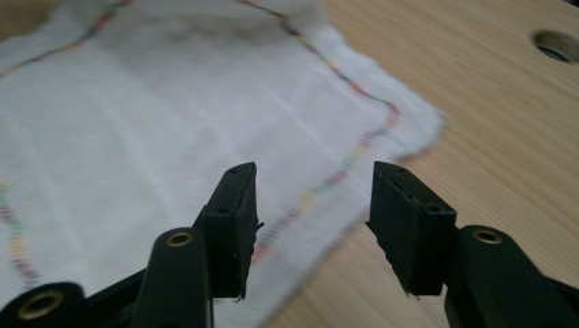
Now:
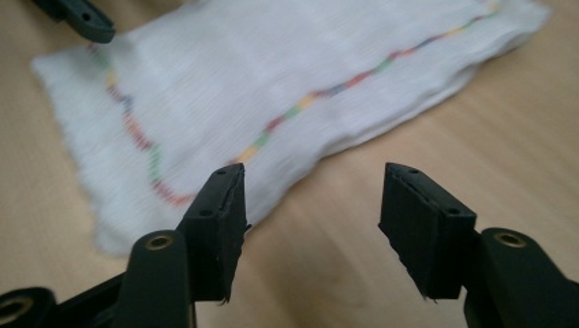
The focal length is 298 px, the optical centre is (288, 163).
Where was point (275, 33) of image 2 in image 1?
[146, 169]
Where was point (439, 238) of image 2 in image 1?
on the gripper
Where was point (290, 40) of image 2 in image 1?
[160, 176]
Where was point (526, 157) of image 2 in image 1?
[385, 304]
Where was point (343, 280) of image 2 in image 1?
out of view
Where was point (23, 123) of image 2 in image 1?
out of view
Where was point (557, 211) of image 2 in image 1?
out of view
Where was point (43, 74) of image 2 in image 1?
out of view
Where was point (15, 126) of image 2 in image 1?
out of view
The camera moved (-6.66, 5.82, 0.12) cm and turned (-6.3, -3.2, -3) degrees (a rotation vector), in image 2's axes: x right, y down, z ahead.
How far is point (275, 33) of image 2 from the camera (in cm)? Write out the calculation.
In image 1: (146, 169)
Lens distortion: small
With the camera's turn undone = (146, 169) rotated by (6.3, 3.2, 3) degrees = (166, 130)
Disparity in x = 166 - 275 = -109 px
Pixels from centre = 166 - 288 = -122 px
Depth = (focal length * move right - pixels from centre * move ahead) / disparity = (298 * (-6.66) - (-122) * 0.12) / (-109) = (-1984.68 - (-14.64)) / (-109) = -1970.04 / (-109) = 18.1 cm
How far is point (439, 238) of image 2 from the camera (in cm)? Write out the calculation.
In image 1: it moves with the camera, so can't triangulate
Estimated depth: about 6.7 cm
